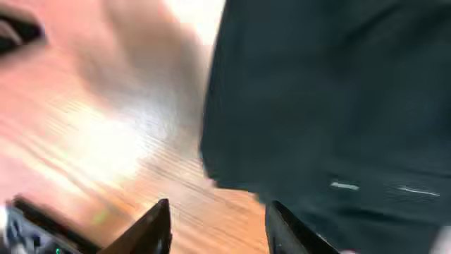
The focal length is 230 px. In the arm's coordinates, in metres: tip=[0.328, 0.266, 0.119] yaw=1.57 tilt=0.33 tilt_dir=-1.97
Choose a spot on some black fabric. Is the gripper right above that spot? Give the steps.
Black fabric: pixel (326, 138)
Where the gripper would land: (266, 125)
Offset right in the picture ≈ 0.052 m
Offset up in the picture ≈ -0.006 m
Picture right, in the arm's axes = (cos(yaw), sin(yaw)) = (cos(1.57), sin(1.57)) = (0.001, 1.000)
Picture up, in the arm's axes = (-sin(yaw), cos(yaw)) = (-1.000, 0.001)
Move = offset right × picture right + offset up × picture up = 0.052 × (0.001, 1.000) + (-0.006) × (-1.000, 0.001) = (0.006, 0.052) m
New position = tip + move = (0.328, 0.266) + (0.006, 0.052) = (0.334, 0.318) m
Distance to move = √(0.006² + 0.052²) = 0.052 m
Lined up (within 0.02 m)? 0.052 ≥ 0.02, so no
